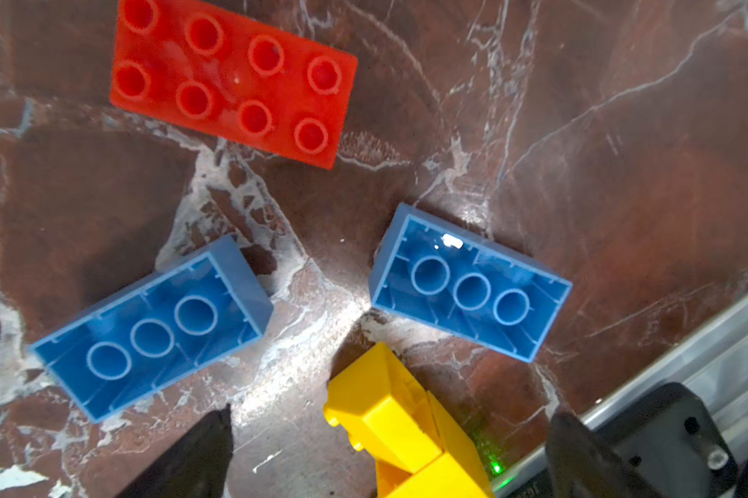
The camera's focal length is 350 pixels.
Which way in the image would the small yellow plastic brick at (378, 401) need to slide to cover the red lego at (210, 70), right or left?
left
In the camera view, does sliding the small yellow plastic brick at (378, 401) toward the red lego at (210, 70) mean moving it right or left?
left
